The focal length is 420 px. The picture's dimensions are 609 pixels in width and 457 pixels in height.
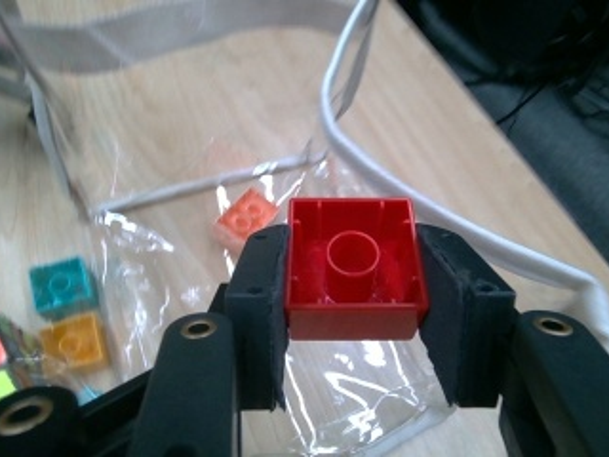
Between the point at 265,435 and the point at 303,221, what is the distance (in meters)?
0.21

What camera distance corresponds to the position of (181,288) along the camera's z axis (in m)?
0.31

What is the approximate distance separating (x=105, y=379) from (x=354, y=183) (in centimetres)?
25.0

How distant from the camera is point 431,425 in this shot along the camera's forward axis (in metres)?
0.28

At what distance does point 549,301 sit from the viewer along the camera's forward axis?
35.4cm

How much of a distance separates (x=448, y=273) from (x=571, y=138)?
173.0 cm

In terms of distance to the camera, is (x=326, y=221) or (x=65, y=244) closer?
(x=326, y=221)

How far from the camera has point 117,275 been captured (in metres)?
0.30

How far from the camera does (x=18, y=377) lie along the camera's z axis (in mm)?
211

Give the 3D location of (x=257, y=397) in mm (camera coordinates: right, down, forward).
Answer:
(-8, 31, 76)

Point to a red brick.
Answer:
[351, 269]

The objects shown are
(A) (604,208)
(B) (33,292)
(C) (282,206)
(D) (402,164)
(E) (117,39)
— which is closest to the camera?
(E) (117,39)

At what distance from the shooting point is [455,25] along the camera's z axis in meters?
1.56

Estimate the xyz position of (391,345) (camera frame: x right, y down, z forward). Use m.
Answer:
(0.066, 0.088, 0.310)

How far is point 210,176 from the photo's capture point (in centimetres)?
36.1

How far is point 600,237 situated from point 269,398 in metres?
1.51

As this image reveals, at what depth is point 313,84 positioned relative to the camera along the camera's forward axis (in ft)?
1.45

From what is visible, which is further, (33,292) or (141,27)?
(33,292)
